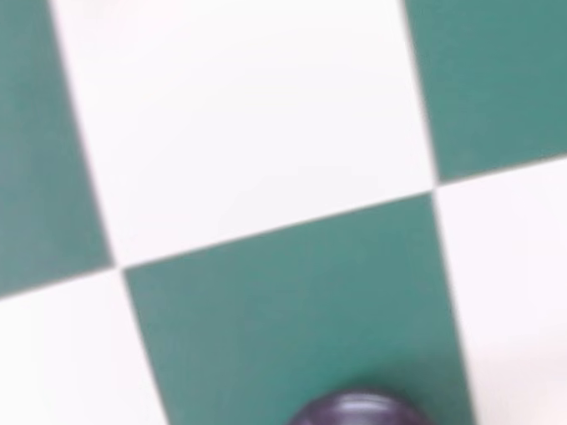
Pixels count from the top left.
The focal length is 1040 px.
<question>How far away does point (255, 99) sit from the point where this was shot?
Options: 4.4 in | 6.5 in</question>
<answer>4.4 in</answer>
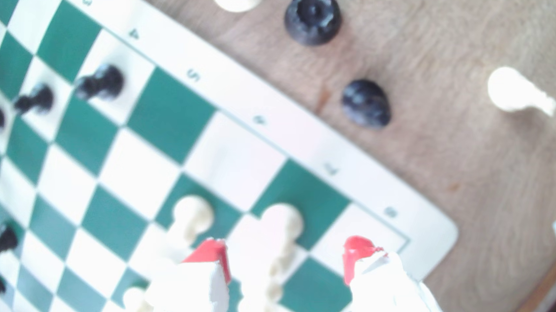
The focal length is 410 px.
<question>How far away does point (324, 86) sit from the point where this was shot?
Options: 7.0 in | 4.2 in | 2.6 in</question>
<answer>7.0 in</answer>
